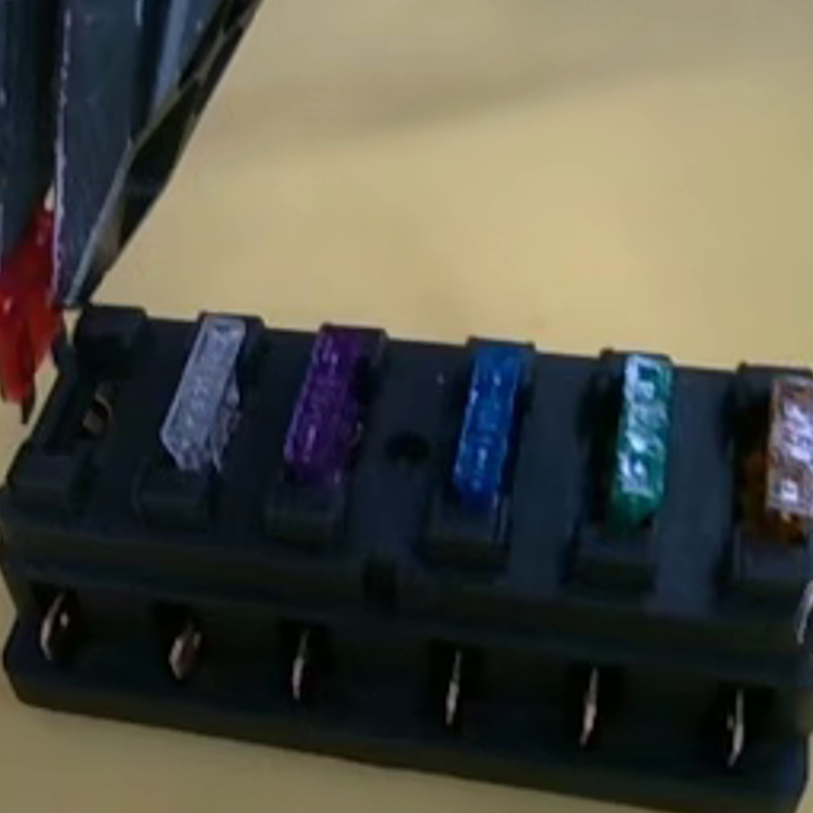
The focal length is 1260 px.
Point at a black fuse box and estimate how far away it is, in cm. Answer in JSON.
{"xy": [387, 623], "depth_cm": 14.3}
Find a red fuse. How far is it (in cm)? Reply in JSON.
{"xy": [17, 317], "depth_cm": 13.2}
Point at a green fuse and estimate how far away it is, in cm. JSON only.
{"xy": [648, 374], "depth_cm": 14.4}
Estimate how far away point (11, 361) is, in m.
0.14
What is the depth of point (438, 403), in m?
0.15
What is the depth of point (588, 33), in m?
0.25
